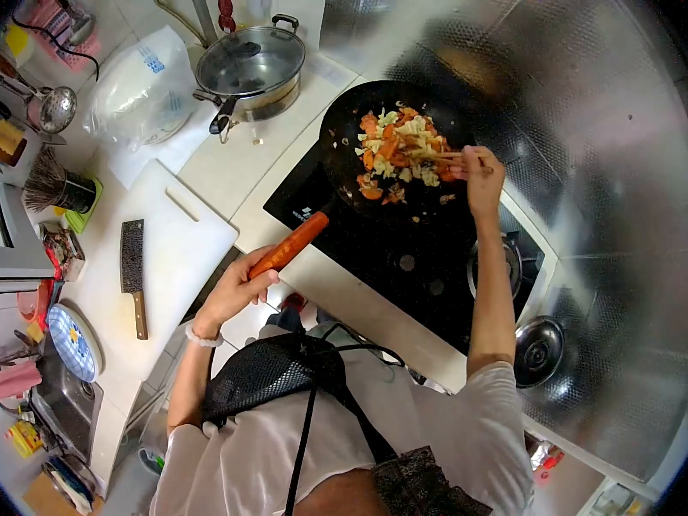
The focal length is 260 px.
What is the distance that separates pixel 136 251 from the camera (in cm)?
47.9

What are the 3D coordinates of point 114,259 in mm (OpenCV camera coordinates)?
(-569, 2, 470)

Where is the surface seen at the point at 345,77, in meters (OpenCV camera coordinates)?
(0.009, -0.486, 0.590)

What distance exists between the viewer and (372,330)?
0.552 meters

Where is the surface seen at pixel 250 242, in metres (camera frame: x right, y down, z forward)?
(-0.202, -0.033, 0.542)

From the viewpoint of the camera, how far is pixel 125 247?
0.475m

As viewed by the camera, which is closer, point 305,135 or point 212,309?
point 212,309

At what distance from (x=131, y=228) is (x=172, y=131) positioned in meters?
0.255

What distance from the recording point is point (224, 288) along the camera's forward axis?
0.325 meters

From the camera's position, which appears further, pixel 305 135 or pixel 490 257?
pixel 305 135

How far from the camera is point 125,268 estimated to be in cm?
47.0

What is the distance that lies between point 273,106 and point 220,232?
0.310 meters

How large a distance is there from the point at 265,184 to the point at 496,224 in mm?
460

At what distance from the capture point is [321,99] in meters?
0.576

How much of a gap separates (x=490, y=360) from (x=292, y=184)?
1.656 ft

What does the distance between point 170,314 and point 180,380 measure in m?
0.259

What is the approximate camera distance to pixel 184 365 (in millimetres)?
297

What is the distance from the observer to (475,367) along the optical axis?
334 mm

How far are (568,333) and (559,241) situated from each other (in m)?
0.348

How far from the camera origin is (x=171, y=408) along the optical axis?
0.941ft
